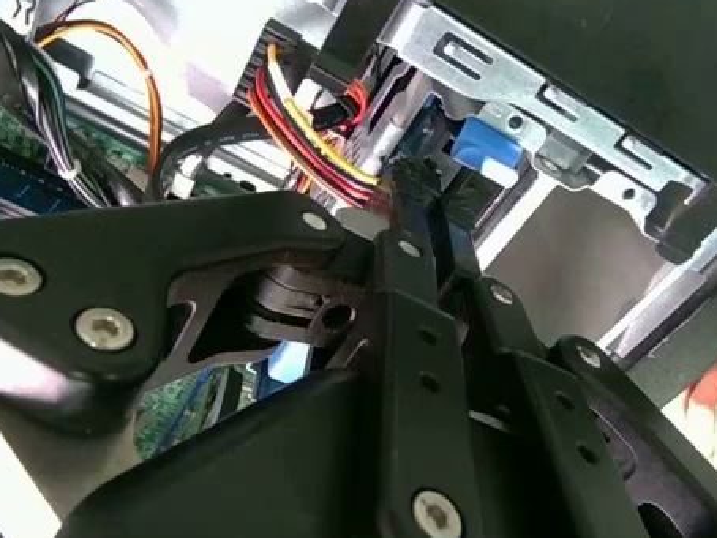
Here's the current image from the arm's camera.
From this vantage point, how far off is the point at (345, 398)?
8.4 centimetres
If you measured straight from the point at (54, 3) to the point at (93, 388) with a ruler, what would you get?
26.6 centimetres
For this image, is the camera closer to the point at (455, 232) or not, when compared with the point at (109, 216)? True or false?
false
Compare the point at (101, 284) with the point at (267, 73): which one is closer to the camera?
the point at (101, 284)
